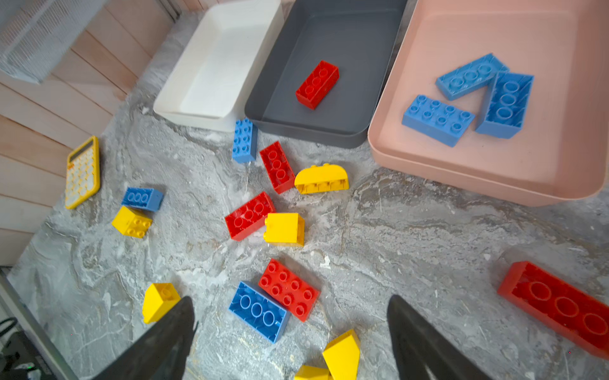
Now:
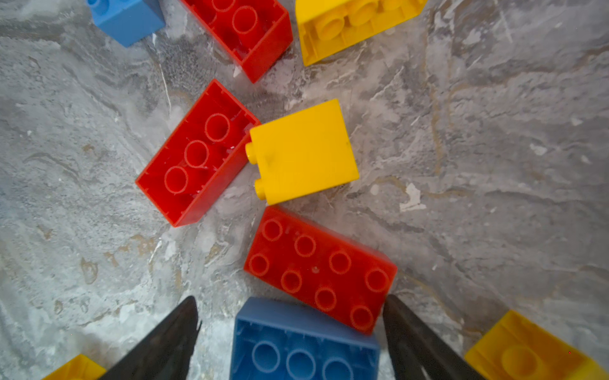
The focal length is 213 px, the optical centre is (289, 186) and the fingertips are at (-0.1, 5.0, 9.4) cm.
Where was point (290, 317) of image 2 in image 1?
[259, 291]
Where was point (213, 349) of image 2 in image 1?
[225, 301]
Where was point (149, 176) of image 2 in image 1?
[229, 217]
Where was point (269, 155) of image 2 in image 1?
[271, 224]
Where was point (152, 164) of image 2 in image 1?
[232, 213]
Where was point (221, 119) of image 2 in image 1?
[261, 205]
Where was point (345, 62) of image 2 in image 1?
[316, 197]
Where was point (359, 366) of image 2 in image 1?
[277, 318]
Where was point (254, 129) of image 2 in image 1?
[269, 214]
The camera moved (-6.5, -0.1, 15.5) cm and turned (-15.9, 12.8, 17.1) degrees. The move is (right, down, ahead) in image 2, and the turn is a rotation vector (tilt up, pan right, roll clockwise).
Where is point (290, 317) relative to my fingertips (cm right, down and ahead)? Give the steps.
Match in image 1: (259, 291)
Lens distortion: small, but non-square pixels can throw off triangulation
Estimated depth ≈ 10.2 cm
Right of the camera ≈ 0.0 cm
Down from the camera ≈ 5.9 cm
Offset = (right, down, depth) − fingertips = (0.0, 5.9, 10.2) − (-0.1, 5.0, 9.4) = (0.1, 0.9, 0.8) cm
Between the fingers? maybe
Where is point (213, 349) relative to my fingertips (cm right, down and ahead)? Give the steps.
Match in image 1: (225, 301)
Lens distortion: small
Corrected for the turn = (225, 301) rotated by (15.9, -12.8, -17.1) degrees = (208, 259)
Disparity in y = 259 − 349 = -90 px
Pixels from centre = 259 − 186 = 73 px
Depth = (focal length × move down − pixels from centre × move ahead) / disparity = (213 × (-0.1) − 73 × 15.5) / (-90) = (-21.3 − 1131.5) / (-90) = -1152.8 / (-90) = 12.8 cm
Right of the camera ≈ -4.5 cm
Down from the camera ≈ 9.2 cm
Offset = (right, down, depth) − fingertips = (-4.5, 9.2, 12.8) − (-0.1, 5.0, 9.4) = (-4.4, 4.2, 3.4) cm
Between the fingers? no
